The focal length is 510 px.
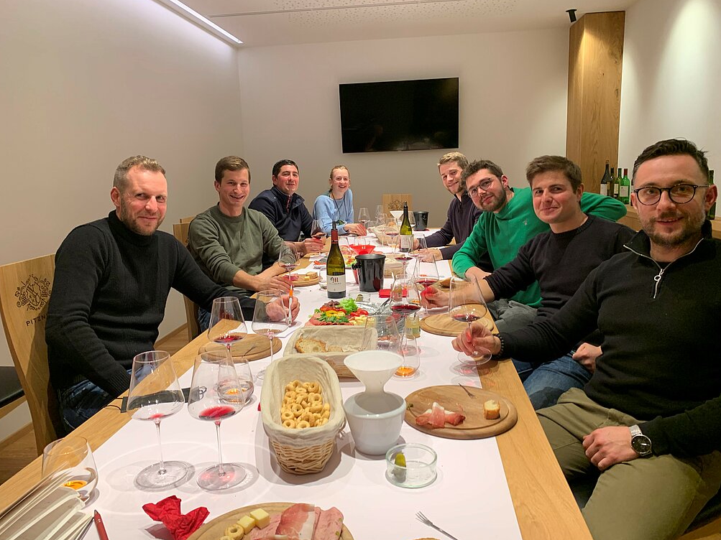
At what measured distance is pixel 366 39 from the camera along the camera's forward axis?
628 centimetres

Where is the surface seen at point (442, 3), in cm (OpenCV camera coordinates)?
(80, -259, 496)

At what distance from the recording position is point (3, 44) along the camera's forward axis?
2.86 metres

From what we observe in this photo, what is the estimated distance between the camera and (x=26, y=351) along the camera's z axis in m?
1.70

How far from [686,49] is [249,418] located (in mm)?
4595

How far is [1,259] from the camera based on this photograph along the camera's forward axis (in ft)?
9.21

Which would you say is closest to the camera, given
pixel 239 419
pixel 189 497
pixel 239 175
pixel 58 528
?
pixel 58 528

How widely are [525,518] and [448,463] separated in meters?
0.19

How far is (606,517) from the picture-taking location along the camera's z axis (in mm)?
1109

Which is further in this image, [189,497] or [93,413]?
[93,413]

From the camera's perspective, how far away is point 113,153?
3.90 meters

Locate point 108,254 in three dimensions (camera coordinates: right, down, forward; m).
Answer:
(-0.94, -0.06, 1.90)

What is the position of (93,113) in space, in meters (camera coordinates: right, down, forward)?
(-1.92, -1.12, 3.67)

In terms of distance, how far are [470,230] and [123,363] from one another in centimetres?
256

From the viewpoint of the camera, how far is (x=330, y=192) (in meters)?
5.18

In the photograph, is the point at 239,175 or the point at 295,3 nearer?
the point at 239,175

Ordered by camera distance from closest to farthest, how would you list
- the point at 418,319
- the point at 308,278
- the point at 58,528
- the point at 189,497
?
the point at 58,528 < the point at 189,497 < the point at 418,319 < the point at 308,278

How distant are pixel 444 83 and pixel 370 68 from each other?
95 centimetres

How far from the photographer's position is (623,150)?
5.56 m

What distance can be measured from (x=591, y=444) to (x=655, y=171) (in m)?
0.79

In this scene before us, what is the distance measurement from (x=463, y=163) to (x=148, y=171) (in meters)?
2.83

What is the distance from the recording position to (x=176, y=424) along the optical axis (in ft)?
3.87

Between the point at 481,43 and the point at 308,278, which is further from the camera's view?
the point at 481,43
